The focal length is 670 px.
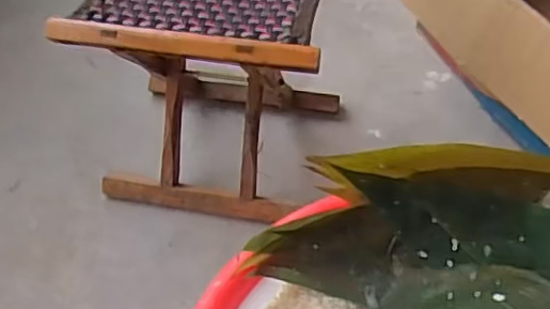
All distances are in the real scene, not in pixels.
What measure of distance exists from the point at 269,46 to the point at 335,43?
0.563m

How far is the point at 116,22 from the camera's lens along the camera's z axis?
2.672ft

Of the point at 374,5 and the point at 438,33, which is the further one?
the point at 374,5

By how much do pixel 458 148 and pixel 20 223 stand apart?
705mm

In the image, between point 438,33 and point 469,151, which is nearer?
point 469,151

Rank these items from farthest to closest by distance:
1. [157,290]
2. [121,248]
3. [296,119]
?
[296,119] > [121,248] > [157,290]

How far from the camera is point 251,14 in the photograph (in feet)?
2.688

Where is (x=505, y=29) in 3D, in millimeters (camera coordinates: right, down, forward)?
(312, -170, 920)

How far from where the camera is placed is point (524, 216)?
53.7 cm

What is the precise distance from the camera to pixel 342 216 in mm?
550

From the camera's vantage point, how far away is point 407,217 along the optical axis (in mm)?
553

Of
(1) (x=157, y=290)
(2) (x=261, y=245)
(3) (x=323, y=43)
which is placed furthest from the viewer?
(3) (x=323, y=43)

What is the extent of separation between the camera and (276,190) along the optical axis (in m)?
1.053

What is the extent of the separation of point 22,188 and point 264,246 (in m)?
0.662

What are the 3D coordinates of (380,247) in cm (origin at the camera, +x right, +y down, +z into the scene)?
(8.6, 7.6, 55.7)

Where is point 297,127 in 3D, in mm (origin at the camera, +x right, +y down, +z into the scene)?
(37, -45, 1121)

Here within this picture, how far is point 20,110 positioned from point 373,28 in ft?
2.366

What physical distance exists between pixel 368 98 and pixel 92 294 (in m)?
0.591

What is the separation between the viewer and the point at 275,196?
104.3cm

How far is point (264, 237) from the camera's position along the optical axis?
1.720 ft

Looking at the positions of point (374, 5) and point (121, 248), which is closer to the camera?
point (121, 248)

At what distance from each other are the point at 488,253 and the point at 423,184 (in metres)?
0.073

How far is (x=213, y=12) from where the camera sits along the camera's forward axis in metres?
0.826
